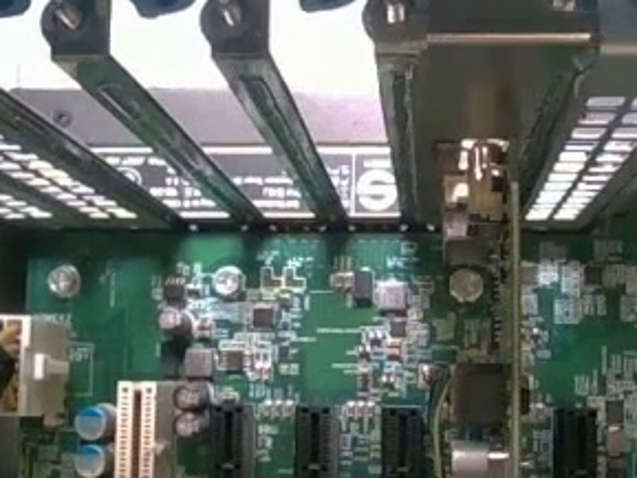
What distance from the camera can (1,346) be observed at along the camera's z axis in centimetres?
17.9

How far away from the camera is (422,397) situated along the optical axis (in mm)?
208

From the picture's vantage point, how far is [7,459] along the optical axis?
0.711 ft

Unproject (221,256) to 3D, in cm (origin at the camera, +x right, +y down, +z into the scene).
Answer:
(-2.4, 0.5, 22.1)

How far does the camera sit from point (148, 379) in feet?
0.711

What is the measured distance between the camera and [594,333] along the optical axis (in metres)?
0.205

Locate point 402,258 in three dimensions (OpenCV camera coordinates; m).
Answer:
(0.021, 0.005, 0.215)

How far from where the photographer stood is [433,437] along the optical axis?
204mm

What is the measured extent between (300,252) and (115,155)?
6.3cm

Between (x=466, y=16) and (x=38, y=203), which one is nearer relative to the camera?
(x=466, y=16)

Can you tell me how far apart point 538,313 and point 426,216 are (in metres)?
0.037

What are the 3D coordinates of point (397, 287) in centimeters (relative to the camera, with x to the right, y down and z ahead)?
(2.0, 1.2, 21.2)

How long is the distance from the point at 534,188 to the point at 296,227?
73mm

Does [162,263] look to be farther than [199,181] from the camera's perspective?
Yes

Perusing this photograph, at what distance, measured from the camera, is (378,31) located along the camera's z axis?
0.360 ft

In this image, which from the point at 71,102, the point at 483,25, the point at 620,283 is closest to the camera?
the point at 483,25

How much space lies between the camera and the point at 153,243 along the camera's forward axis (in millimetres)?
223

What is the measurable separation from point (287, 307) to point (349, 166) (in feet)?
0.127

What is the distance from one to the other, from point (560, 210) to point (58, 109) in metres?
0.104

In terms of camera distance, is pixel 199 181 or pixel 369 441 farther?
pixel 369 441

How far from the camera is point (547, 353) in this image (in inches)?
8.10

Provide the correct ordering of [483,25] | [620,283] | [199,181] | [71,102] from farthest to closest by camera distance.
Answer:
[620,283] → [199,181] → [71,102] → [483,25]

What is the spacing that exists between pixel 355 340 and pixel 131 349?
0.056m
